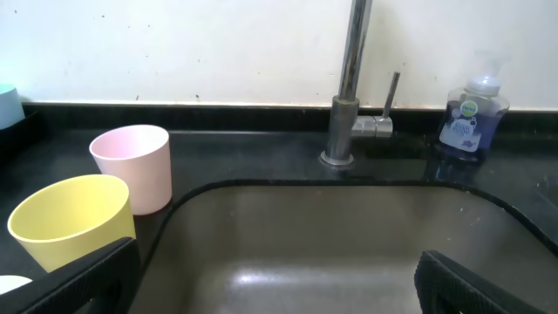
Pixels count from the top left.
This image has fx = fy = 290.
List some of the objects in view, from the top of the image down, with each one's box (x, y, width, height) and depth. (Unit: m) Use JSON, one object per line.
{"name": "metal faucet", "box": [321, 0, 78, 166], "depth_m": 0.401}
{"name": "soap dispenser bottle", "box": [436, 51, 73, 111], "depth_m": 0.429}
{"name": "pink cup", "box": [90, 125, 82, 90], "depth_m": 0.330}
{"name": "yellow cup", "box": [8, 174, 127, 98], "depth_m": 0.235}
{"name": "kitchen sink", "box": [130, 186, 428, 128], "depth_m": 0.442}

